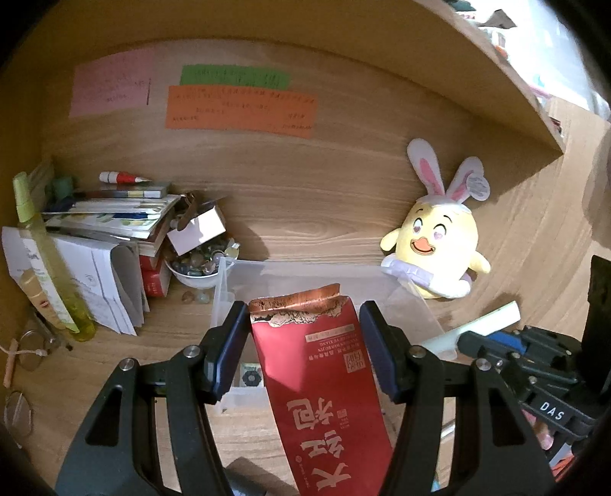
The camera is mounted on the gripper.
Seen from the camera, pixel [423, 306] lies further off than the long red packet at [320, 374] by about 0.18 meters.
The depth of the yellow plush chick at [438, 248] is 0.33 meters.
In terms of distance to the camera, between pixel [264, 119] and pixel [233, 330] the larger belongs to pixel [264, 119].
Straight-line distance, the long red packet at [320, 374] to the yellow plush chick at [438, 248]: 0.31 meters.
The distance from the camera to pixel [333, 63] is 0.25 meters.
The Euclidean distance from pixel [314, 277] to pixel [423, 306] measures 0.15 meters.
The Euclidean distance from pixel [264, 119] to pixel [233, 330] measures 0.28 meters.
